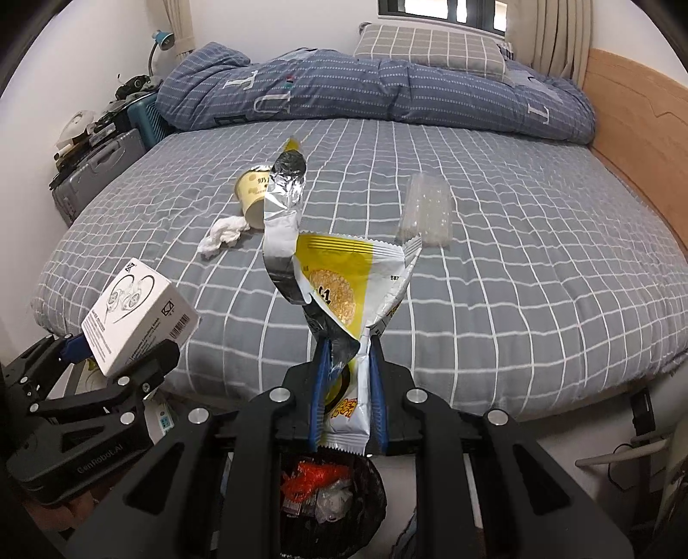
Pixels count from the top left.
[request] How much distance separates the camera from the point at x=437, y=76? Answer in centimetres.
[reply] 64.3
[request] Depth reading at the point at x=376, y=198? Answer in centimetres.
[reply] 40.9
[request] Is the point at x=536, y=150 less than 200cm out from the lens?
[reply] yes
